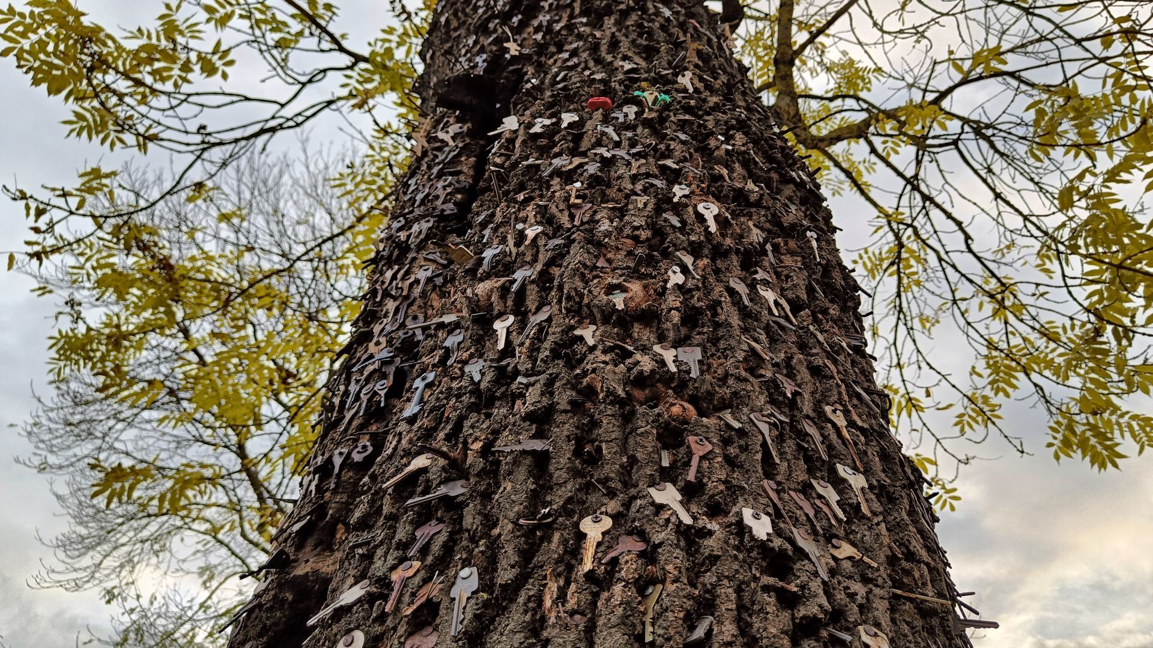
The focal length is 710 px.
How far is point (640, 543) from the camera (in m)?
0.497
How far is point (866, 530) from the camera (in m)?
0.578
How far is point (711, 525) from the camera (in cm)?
50.9
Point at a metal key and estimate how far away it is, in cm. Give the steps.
Pixel: (461, 596)
Edge pixels: (453, 635), (468, 567)
Span in the image = sqrt((468 - 453)**2 + (635 - 567)**2) = 70 px
True span ~ 5.0 cm
Depth = focal length * true span / span in the image = 710 * 5.0 / 70 = 50.7 cm
